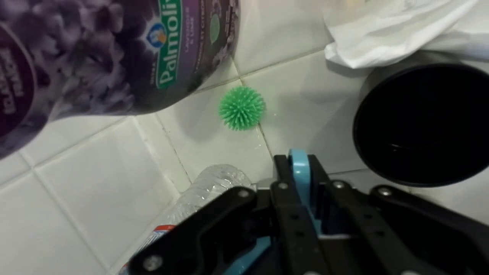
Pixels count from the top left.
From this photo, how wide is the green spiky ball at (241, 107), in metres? 0.037 m
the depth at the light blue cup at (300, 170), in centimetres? 15.0 cm
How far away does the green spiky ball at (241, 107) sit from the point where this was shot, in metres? 0.234 m
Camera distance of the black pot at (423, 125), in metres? 0.203 m
